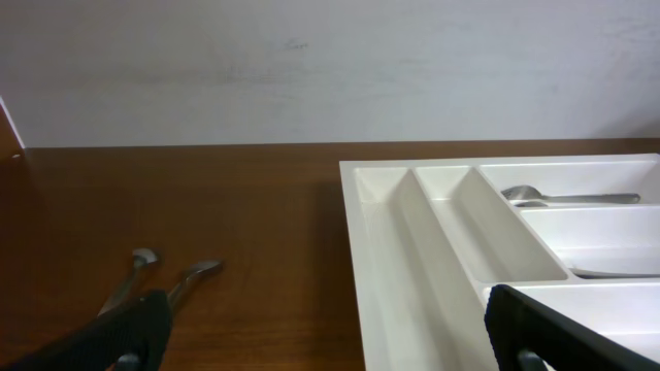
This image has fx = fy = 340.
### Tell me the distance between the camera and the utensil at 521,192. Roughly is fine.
It's roughly 438 millimetres from the lens.

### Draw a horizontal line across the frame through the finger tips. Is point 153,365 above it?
No.

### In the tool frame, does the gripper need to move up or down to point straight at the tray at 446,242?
It's down.

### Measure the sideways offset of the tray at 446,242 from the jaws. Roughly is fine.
That's 107 millimetres to the right.

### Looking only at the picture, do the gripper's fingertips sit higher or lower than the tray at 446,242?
The gripper's fingertips are lower in the picture.

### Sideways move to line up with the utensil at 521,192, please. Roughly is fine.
Something like 250 millimetres to the right.

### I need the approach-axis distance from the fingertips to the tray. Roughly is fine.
That'd be 184 millimetres.

